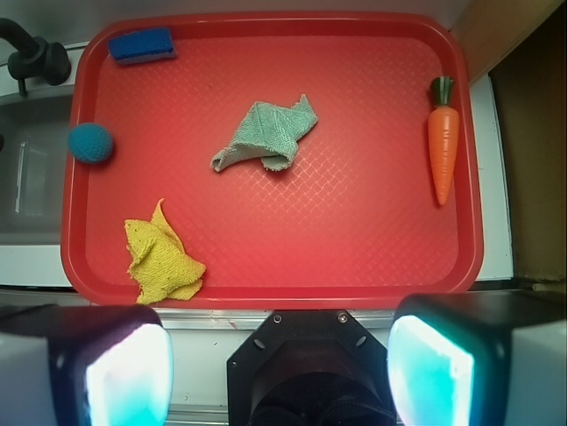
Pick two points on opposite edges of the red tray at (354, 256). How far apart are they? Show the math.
True span ≈ 41.7 cm
Opposite edges: (68, 162), (475, 159)
Span in pixels = √((475 − 68)² + (162 − 159)²) = 407 px
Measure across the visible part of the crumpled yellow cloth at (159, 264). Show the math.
True span ≈ 8.4 cm
Opposite edges: (133, 219), (179, 299)
Span in pixels = √((179 − 133)² + (299 − 219)²) = 92 px
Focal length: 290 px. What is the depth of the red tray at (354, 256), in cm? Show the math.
Distance = focal length × true span ÷ span in pixels = 290 × 41.7 ÷ 407 = 29.7 cm
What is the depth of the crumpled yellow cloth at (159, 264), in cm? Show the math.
Distance = focal length × true span ÷ span in pixels = 290 × 8.4 ÷ 92 = 26.5 cm
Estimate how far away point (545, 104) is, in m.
0.24
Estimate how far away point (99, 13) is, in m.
0.29
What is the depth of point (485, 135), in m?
0.30
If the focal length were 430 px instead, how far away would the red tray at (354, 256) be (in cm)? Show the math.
Distance = focal length × true span ÷ span in pixels = 430 × 41.7 ÷ 407 = 44.1 cm
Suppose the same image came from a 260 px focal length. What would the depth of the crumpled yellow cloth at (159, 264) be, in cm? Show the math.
Distance = focal length × true span ÷ span in pixels = 260 × 8.4 ÷ 92 = 23.7 cm
